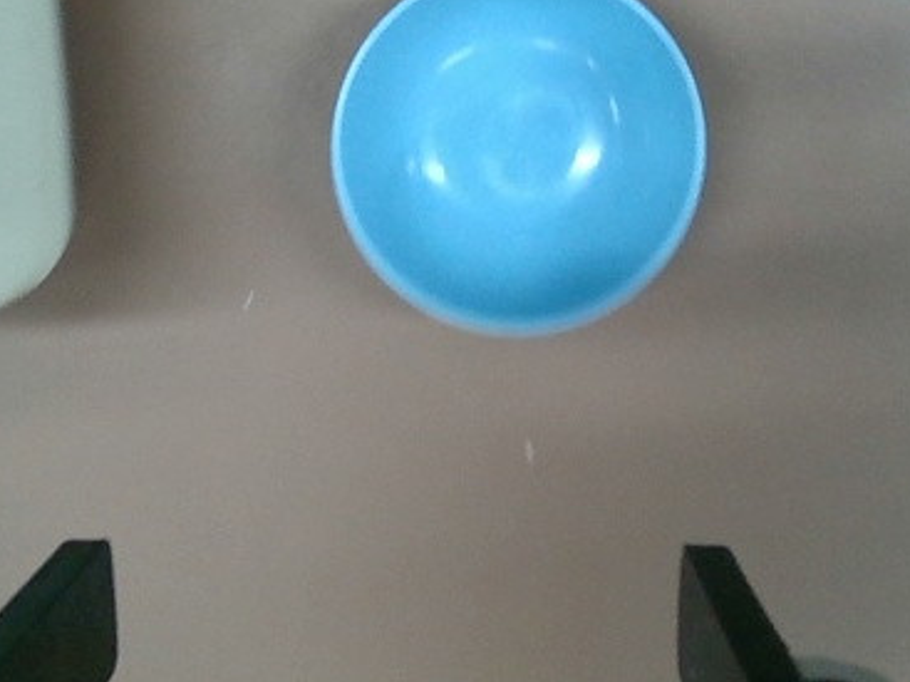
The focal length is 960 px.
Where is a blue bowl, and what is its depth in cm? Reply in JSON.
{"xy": [516, 122], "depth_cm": 37.7}
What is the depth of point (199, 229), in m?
0.406
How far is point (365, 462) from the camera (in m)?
0.422
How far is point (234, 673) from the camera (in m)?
0.441
